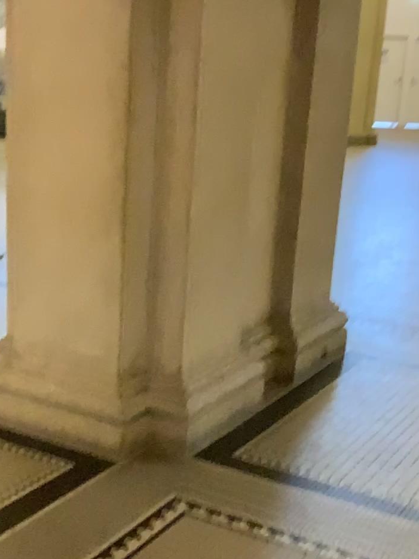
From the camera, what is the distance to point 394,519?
328cm

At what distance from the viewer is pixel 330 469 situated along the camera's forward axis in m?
3.64

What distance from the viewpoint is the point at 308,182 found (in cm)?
456

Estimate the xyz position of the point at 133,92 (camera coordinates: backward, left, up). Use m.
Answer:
(-3.57, 0.28, 0.69)

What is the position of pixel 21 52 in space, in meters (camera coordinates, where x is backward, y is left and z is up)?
(-3.63, 0.71, 0.86)

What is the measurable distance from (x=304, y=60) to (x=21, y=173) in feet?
4.78

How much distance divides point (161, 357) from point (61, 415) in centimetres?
45

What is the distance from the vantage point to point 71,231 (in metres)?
3.70

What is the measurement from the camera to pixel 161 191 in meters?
3.67

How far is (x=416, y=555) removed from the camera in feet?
9.97

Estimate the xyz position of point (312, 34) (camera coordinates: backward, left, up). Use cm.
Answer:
(-443, -47, 111)

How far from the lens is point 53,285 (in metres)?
3.79

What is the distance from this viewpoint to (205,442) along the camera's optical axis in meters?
3.79

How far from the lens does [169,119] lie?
3.62 meters
